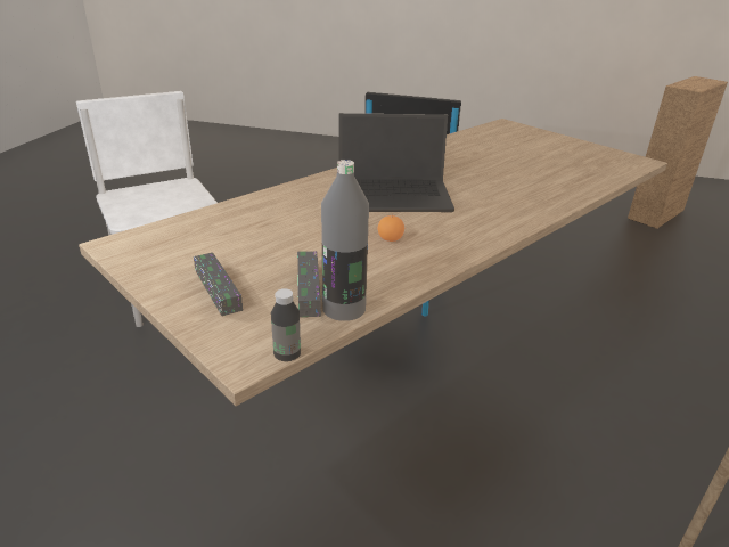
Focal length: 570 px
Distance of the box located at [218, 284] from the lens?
1.16 metres

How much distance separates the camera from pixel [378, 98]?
2.51 metres

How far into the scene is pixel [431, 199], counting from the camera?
1.62 metres

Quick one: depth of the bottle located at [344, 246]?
1.04 metres

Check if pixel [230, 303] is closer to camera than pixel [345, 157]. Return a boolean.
true

